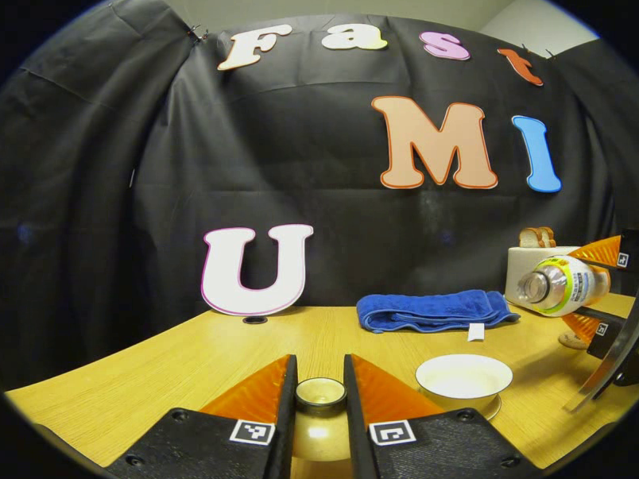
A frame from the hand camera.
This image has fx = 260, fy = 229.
Length of the straight line joining the point at x=143, y=106 and the point at x=269, y=403?
[A] 55 centimeters [B] 88 centimeters [C] 140 centimeters [D] 222 centimeters
[B] 88 centimeters

Length of the straight line joining the point at x=389, y=113 and the point at x=489, y=89?
[A] 46 centimeters [B] 23 centimeters
[A] 46 centimeters

Length of the straight line joining the point at x=505, y=202 and the point at x=503, y=253?
[A] 5 centimeters [B] 34 centimeters [C] 10 centimeters [D] 18 centimeters
[D] 18 centimeters

what depth is the point at x=489, y=89 at
[A] 134 centimeters [B] 61 centimeters
[B] 61 centimeters

Give me the depth of the point at x=503, y=253.
[A] 99 centimeters [B] 63 centimeters
[B] 63 centimeters

